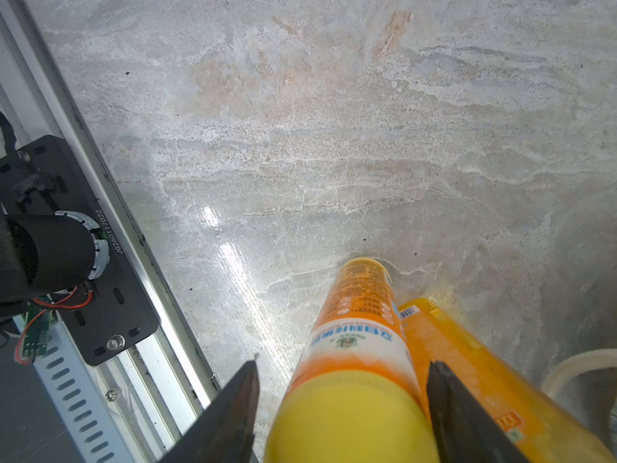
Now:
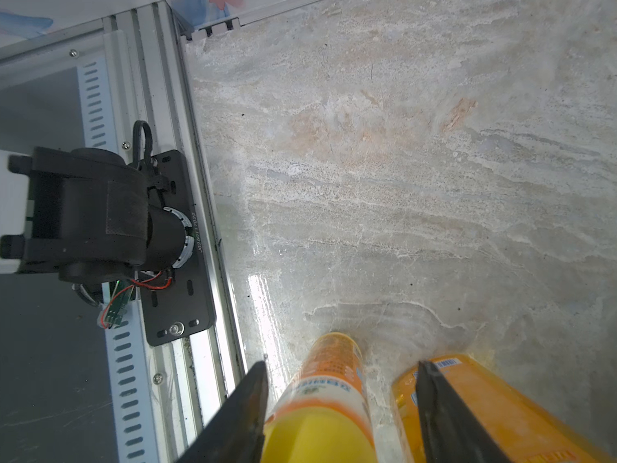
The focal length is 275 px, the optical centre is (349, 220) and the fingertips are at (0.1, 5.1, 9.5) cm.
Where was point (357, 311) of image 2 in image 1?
[312, 279]
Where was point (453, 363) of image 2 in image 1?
[412, 313]
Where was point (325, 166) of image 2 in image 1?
[246, 124]
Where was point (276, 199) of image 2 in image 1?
[196, 175]
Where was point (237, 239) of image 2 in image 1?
[161, 229]
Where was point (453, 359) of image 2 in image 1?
[412, 307]
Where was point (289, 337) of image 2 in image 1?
[245, 321]
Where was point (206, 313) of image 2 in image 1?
[146, 317]
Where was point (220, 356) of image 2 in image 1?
[176, 356]
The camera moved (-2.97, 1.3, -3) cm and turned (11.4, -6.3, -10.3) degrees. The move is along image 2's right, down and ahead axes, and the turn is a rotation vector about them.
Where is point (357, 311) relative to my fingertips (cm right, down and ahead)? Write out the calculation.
Same point in image 1: (312, 279)
Lens distortion: small
Corrected for the turn = (312, 279) rotated by (-11.4, 6.3, 10.3) degrees = (326, 333)
Parallax in x = 326 − 357 = -31 px
Pixels from centre = 326 − 349 = -23 px
Depth = (focal length × move right − pixels from centre × move ahead) ÷ parallax = (275 × (-2.97) − (-23) × (-3)) ÷ (-31) = (-816.75 − 69) ÷ (-31) = -885.75 ÷ (-31) = 28.6 cm
Right of the camera ≈ 0.8 cm
Down from the camera ≈ 8.8 cm
Offset = (right, down, depth) − fingertips = (0.8, 8.8, 28.6) − (0.1, 5.1, 9.5) = (0.7, 3.7, 19.1) cm
Between the fingers? no
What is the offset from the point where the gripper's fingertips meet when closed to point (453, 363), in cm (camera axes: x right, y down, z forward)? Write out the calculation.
Same point in image 1: (412, 313)
Lens distortion: small, but non-square pixels can throw off triangulation
Depth by eye ≈ 24.5 cm
Right of the camera ≈ 9.3 cm
Down from the camera ≈ 11.9 cm
Offset = (right, down, depth) − fingertips = (9.3, 11.9, 24.5) − (0.1, 5.1, 9.5) = (9.2, 6.8, 15.0) cm
Between the fingers? no
